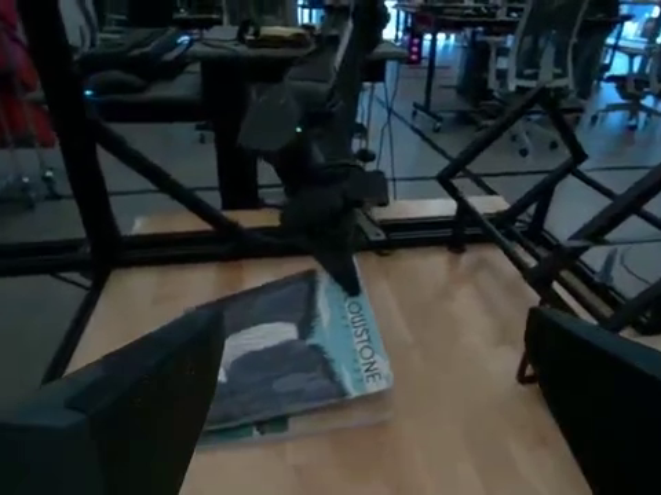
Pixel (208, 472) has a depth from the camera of 42.3 centimeters.
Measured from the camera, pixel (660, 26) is 443.1 centimeters away.
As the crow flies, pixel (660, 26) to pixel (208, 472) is 579.8 centimeters.
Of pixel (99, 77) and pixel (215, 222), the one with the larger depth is pixel (99, 77).
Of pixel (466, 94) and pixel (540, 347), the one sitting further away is pixel (466, 94).
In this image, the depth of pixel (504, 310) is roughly 64.8 centimeters.
